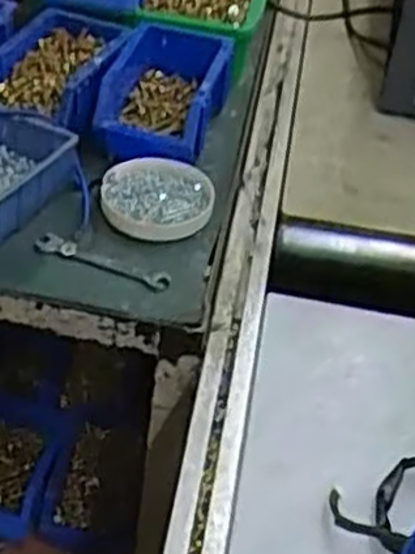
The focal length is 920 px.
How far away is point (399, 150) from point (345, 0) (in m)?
0.367

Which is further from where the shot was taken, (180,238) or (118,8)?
(118,8)

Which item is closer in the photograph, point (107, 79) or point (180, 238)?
point (180, 238)

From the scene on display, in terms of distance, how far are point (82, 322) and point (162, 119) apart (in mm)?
293

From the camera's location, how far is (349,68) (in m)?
1.155

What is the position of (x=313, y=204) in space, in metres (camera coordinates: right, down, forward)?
(0.105, -0.071, 0.922)

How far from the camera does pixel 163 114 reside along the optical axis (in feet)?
3.153

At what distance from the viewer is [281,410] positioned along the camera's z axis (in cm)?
72.0

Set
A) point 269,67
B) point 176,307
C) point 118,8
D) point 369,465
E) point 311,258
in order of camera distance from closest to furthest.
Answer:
point 369,465 < point 176,307 < point 311,258 < point 118,8 < point 269,67

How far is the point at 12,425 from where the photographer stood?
1.098 m

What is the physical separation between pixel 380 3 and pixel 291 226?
54.6 cm

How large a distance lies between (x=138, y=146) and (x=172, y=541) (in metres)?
0.420

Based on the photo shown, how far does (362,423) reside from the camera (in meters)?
0.710

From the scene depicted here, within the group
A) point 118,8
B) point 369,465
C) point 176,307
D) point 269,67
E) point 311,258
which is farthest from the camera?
point 269,67

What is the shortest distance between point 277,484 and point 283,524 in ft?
0.120

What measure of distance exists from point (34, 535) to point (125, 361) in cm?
25.6

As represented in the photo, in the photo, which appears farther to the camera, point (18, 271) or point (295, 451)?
point (18, 271)

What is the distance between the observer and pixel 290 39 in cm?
120.3

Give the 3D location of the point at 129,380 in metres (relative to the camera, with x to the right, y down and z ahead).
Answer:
(-0.099, 0.133, 1.163)

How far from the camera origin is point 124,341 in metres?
0.759

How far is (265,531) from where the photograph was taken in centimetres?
63.2

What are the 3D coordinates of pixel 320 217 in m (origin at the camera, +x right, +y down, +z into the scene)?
(0.109, -0.057, 0.908)

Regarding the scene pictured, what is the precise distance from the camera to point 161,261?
801 millimetres
